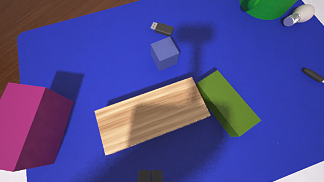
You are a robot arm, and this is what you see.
Question: Measure the sideways offset of the bulb @ <300, 15> from the jaws. Spell it out.
Answer: right: ten inches

Question: In this wrist-cam shot, is the plug @ <162, 28> on the left or the right side of the fingers?
Answer: right

Question: In this image, is the block @ <150, 115> less than 5 inches from the tips of the fingers? Answer yes or no.
Answer: yes

Question: Does the TCP fall short of the plug @ <162, 28> after 4 inches along its heading? Answer yes or no.
Answer: yes

Question: Teleop check: in the wrist view, should I jog up or down to line up with the plug @ <162, 28>, and how far? Spell it out.
Answer: up: five inches

Question: In this picture, how far from the camera is the bulb @ <300, 15>? Spell it out.
Answer: ten inches

Question: What vertical jog, in the end effector's frame, puts the fingertips in line with the bulb @ <300, 15>? Spell it out.
Answer: up: five inches

